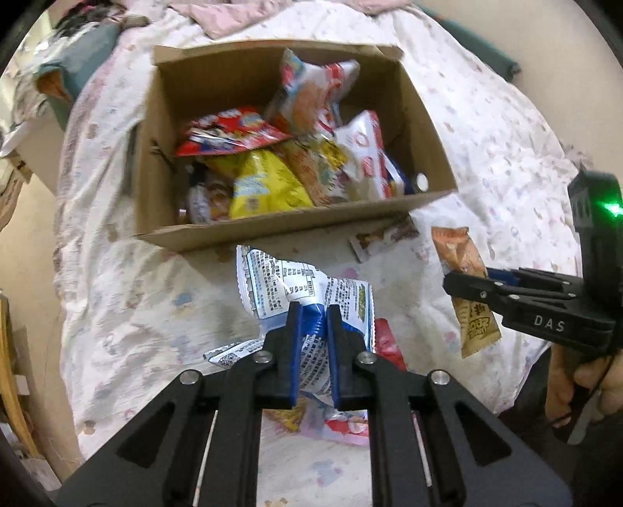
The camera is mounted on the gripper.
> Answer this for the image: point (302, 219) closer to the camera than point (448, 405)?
no
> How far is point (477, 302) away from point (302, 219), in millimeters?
159 mm
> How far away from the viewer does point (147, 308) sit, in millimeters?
185 mm
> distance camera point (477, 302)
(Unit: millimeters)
156 mm
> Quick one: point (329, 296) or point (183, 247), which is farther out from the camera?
point (183, 247)
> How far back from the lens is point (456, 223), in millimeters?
283 mm
